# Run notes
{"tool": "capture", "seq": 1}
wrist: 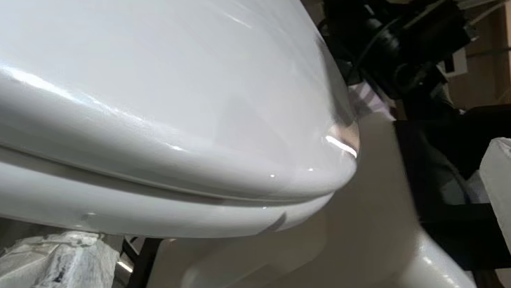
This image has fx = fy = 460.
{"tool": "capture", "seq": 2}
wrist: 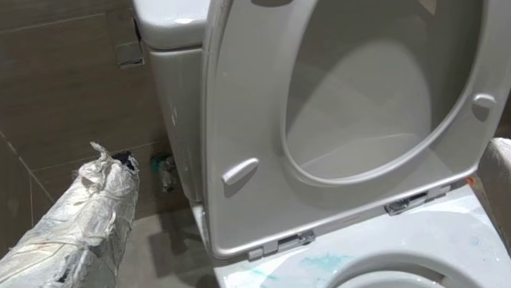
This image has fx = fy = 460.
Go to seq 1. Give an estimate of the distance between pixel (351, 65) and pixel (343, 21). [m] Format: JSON {"value_m": 0.050}
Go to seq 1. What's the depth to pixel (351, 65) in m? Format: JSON {"value_m": 0.537}
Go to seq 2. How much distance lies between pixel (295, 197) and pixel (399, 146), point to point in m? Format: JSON {"value_m": 0.150}
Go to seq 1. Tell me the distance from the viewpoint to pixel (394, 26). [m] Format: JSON {"value_m": 0.518}
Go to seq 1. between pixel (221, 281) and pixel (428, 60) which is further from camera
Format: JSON {"value": "pixel (428, 60)"}
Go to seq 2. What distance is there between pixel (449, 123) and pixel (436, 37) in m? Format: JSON {"value_m": 0.110}
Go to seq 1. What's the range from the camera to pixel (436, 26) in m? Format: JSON {"value_m": 0.505}
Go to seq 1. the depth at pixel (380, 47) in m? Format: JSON {"value_m": 0.520}
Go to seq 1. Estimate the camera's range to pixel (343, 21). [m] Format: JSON {"value_m": 0.533}
